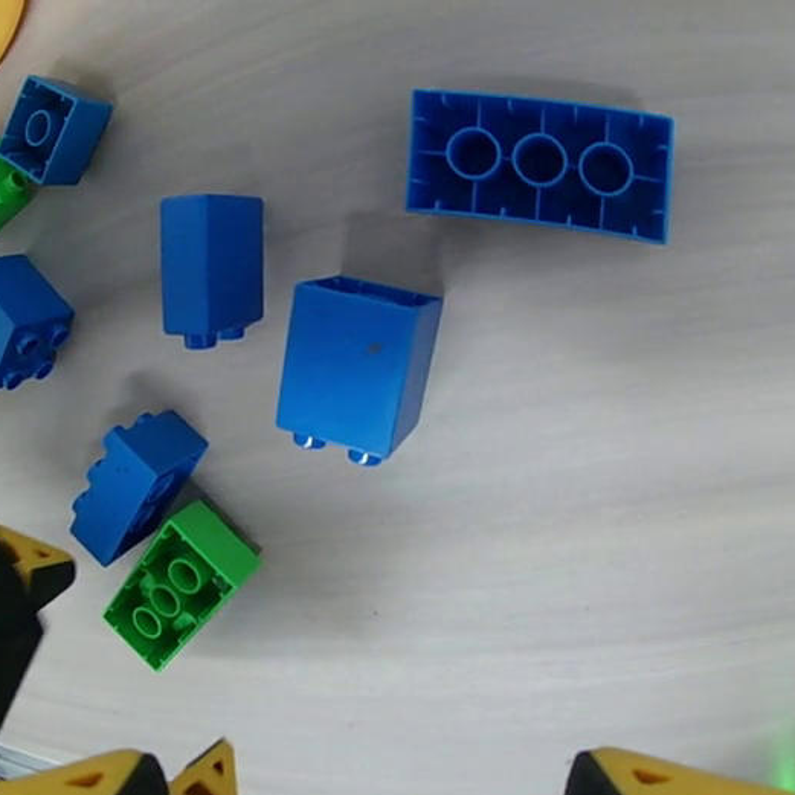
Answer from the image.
- If the arm must stay on the far side of the green lego at 197,562 from the blue brick at 514,159, which side of the green lego at 197,562 should it be on, left or right?
- Left
- For a loop over y counting down from height-1 in top-left-origin pixel coordinates, which is reached first, the blue brick at 514,159 or the green lego at 197,562?
- The green lego
- Which way should the gripper drift, right or left, to bump into the green lego at 197,562?
- Left
- If the photo were rotated 90 degrees clockwise, which would be further right: the blue brick at 514,159 or the green lego at 197,562?
- The blue brick
